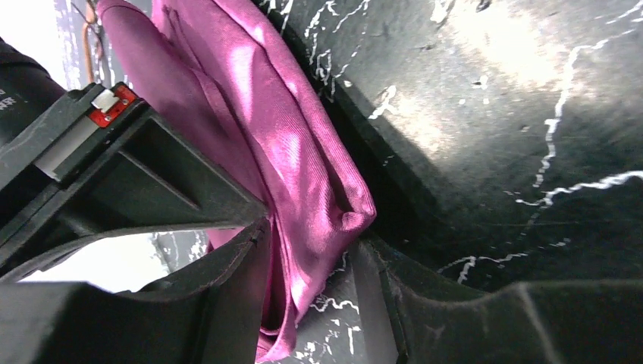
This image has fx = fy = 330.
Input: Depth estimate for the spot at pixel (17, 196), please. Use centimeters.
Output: Looks like 14 centimeters.
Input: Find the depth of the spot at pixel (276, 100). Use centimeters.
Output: The depth is 15 centimeters.
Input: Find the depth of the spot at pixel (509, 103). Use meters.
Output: It's about 0.09 meters away.
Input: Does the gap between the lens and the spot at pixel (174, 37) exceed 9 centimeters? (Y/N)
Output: Y
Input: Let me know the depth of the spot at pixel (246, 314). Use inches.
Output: That's 4 inches.
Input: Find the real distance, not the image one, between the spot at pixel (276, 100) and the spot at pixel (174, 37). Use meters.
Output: Roughly 0.11 meters.
